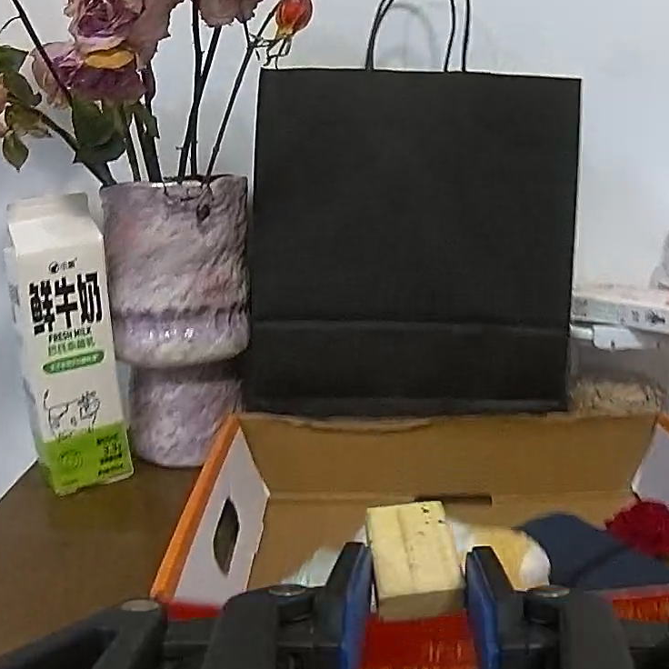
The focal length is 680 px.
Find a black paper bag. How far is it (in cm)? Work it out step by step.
Position in the image: (415, 244)
Edges: (250, 230), (574, 245)
Span in pixels = sqrt((574 - 250)^2 + (245 - 230)^2) = 324 px
Actual span ≈ 25.6 cm
Distance = focal length * actual span / span in pixels = 680 * 25.6 / 324 = 53.7 cm
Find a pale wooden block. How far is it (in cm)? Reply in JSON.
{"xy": [415, 558], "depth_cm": 15.3}
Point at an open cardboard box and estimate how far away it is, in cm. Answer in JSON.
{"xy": [450, 455], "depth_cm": 51.0}
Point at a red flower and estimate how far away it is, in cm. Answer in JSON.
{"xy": [648, 526], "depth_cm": 42.7}
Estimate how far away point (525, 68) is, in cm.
58.7
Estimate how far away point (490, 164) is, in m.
0.504
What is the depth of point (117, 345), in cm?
51.7
